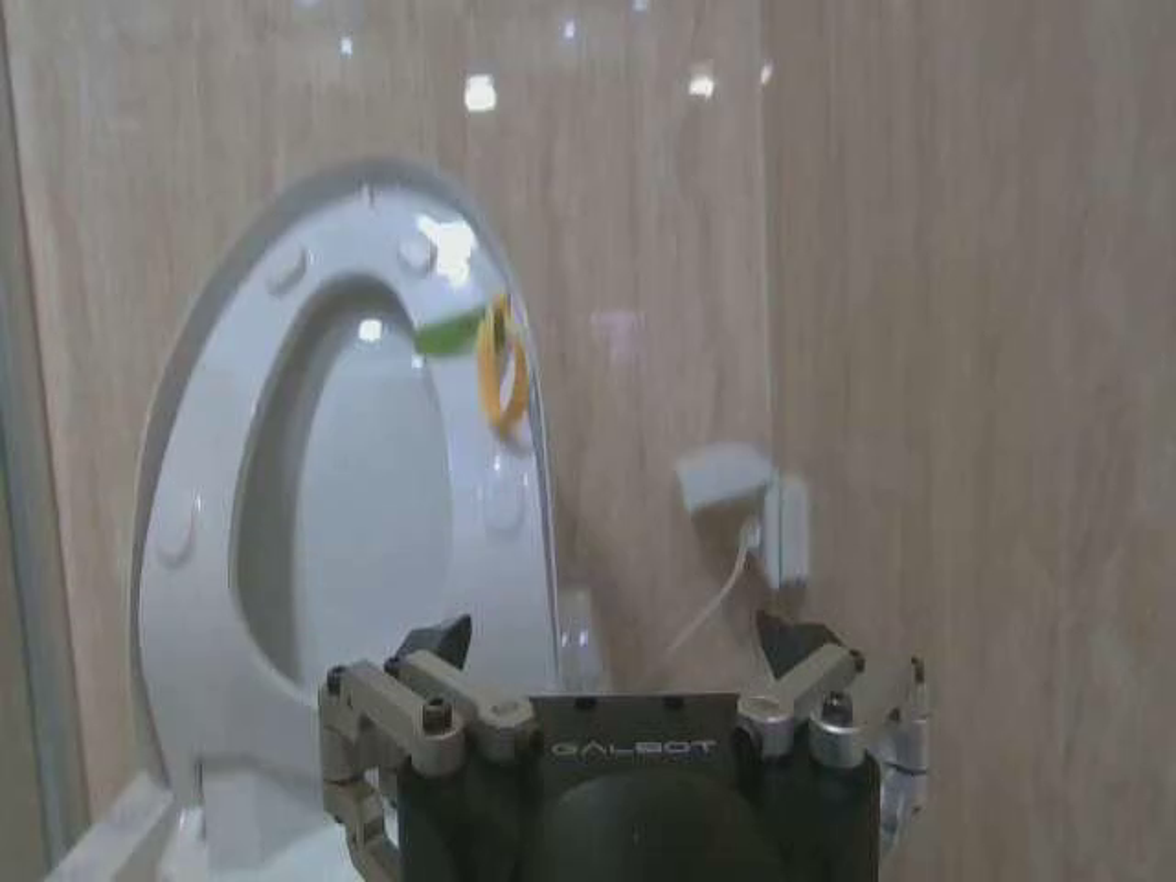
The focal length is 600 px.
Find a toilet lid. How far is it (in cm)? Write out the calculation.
Pixel: (337, 504)
Edges: (140, 492), (543, 464)
Size in the image = √((543 − 140)² + (492 − 464)²) = 404 px
Physical size ≈ 36.2 cm
Distance = focal length × physical size ÷ size in the image = 600 × 36.2 ÷ 404 = 53.8 cm
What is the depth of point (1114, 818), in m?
0.295
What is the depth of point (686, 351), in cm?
84.0
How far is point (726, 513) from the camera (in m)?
0.853
